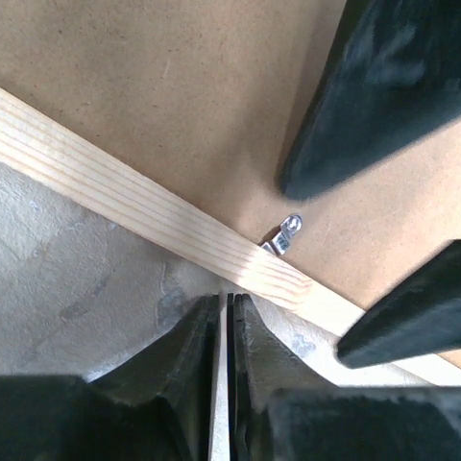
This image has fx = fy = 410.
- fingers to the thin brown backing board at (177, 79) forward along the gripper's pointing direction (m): 0.026
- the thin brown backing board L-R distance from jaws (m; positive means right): -0.011
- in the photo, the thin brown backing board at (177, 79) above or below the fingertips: above
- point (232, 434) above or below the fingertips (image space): below
